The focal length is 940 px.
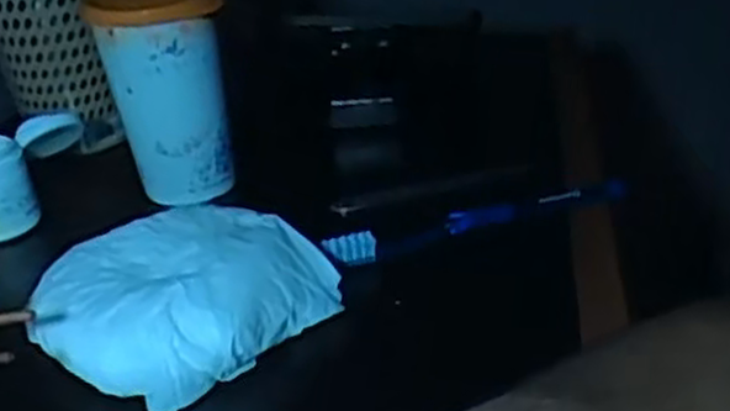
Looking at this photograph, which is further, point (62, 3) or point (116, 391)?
point (62, 3)

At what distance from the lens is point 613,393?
0.925 feet

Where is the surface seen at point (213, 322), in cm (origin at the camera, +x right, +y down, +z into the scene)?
(-6.5, 5.2, 42.3)

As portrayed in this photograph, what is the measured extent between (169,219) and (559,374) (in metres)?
0.257

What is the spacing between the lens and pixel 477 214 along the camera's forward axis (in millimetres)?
513

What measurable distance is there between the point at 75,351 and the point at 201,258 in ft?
0.222

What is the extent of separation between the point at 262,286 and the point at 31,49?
27.7 centimetres

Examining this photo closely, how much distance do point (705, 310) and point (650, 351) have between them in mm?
50

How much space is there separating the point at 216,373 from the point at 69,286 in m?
0.086

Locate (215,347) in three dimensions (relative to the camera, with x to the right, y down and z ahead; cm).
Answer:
(-6.5, 6.2, 42.2)

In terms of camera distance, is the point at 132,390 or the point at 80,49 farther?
the point at 80,49

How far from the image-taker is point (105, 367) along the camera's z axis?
1.381 ft

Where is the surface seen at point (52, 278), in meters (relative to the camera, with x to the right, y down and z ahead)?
(-0.148, 0.035, 0.472)

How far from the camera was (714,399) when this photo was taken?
11.62 inches

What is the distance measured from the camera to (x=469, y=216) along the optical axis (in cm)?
51.3

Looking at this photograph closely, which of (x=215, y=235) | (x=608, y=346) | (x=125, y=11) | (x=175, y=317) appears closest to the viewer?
(x=608, y=346)

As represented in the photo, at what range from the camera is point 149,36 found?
52.8 cm

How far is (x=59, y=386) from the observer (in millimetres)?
443

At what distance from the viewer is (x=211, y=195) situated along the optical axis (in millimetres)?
586

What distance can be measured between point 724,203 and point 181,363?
29.93 inches

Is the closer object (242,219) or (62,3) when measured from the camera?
(242,219)

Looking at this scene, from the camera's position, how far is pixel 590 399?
10.94 inches

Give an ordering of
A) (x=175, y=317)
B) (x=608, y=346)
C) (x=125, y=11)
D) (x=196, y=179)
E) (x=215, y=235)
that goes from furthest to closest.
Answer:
(x=196, y=179) > (x=125, y=11) > (x=215, y=235) > (x=175, y=317) > (x=608, y=346)
